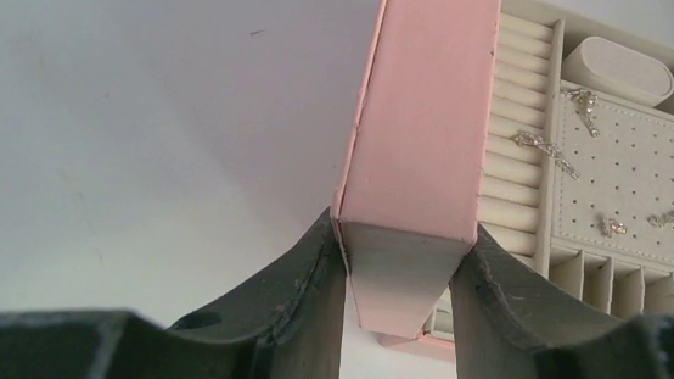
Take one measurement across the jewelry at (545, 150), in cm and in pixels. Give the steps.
Physical span ≈ 3.9 cm
Endpoints: (519, 134), (573, 167)
Apparent span = √((573 − 519)² + (167 − 134)²) = 63 px
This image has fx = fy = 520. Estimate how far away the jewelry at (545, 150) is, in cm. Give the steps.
Distance from the camera = focal length × physical span / apparent span = 520 × 3.9 / 63 = 32.2 cm
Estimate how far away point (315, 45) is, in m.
0.387
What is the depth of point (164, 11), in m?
0.365
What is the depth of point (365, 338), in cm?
32.1
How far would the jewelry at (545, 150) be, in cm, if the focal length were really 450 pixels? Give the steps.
Distance from the camera = focal length × physical span / apparent span = 450 × 3.9 / 63 = 27.9 cm
